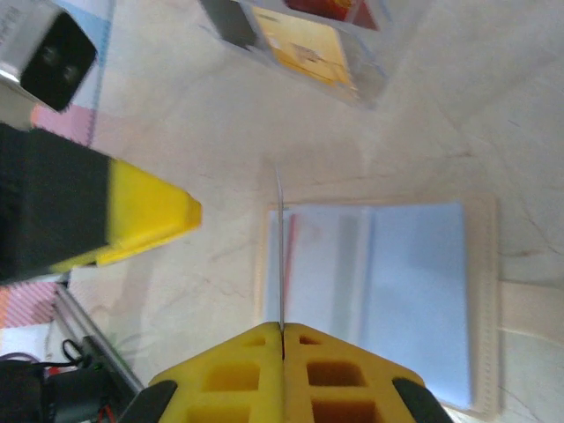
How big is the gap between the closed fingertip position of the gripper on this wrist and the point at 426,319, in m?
0.11

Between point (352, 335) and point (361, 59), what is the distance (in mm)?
160

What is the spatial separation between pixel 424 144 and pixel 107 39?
70.8 centimetres

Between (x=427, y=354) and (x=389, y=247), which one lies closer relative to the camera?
(x=427, y=354)

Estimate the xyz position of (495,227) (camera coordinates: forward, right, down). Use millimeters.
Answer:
(163, 103, 7)

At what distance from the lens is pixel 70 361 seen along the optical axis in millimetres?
498

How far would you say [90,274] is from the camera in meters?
0.56

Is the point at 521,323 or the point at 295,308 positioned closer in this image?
the point at 521,323

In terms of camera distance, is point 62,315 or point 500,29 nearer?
point 500,29

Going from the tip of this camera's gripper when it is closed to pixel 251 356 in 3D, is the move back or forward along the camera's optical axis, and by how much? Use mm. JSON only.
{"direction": "back", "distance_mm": 20}

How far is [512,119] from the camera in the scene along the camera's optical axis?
0.533 feet

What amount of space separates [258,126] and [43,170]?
0.19 metres

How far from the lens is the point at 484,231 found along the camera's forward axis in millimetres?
166

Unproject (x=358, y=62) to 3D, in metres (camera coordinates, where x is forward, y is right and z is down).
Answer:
(0.199, 0.046, -0.087)

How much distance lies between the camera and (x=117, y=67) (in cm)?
55.9

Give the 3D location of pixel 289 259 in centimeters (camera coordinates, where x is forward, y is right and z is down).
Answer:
(24.6, 0.8, 3.3)

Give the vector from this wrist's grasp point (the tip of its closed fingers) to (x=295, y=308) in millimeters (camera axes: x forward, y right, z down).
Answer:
(138, 10, 29)

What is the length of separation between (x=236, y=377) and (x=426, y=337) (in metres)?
0.13

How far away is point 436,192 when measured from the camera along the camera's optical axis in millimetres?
184

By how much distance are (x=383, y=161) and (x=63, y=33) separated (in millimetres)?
182

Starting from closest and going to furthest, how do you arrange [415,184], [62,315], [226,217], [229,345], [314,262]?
[229,345] → [415,184] → [314,262] → [226,217] → [62,315]

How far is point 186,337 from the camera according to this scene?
1.117 ft

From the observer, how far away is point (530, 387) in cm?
14.8

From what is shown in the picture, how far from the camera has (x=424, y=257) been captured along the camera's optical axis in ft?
0.59

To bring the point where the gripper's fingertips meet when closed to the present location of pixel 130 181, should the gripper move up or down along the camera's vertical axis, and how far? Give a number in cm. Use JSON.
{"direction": "up", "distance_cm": 4.7}

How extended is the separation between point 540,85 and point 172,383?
189mm

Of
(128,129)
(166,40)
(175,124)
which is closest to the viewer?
(175,124)
